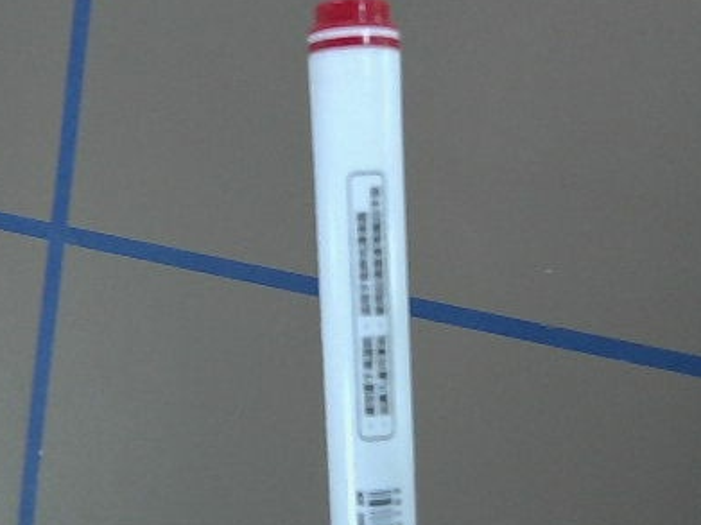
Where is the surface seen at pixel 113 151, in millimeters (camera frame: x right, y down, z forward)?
(-130, -61, 451)

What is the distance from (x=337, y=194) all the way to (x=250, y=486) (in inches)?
14.36

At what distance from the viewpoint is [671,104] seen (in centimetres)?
39.0

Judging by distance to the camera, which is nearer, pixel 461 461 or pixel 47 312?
pixel 461 461

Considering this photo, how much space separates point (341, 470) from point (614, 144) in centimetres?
30.5

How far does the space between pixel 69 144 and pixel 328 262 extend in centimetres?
36.5

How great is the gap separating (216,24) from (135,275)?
0.144 m

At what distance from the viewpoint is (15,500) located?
0.497 metres

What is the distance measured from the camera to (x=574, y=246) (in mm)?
409

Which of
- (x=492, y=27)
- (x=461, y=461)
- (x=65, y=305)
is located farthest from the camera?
(x=65, y=305)

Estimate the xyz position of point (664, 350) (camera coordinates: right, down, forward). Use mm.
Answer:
(150, 42, 406)

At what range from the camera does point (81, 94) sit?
450mm

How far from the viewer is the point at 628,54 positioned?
1.283 feet

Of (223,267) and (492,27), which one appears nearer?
(492,27)

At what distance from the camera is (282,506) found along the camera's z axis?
462 mm

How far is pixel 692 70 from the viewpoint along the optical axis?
38.7cm

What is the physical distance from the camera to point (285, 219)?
437 mm

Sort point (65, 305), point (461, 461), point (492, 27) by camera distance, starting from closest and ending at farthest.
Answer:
point (492, 27)
point (461, 461)
point (65, 305)

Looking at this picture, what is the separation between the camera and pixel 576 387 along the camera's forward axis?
0.419 metres

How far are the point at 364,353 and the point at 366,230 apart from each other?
19 mm

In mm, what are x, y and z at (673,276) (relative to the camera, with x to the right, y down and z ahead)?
(153, 7, 401)

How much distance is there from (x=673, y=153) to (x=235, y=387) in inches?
9.97

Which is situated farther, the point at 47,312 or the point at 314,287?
the point at 47,312
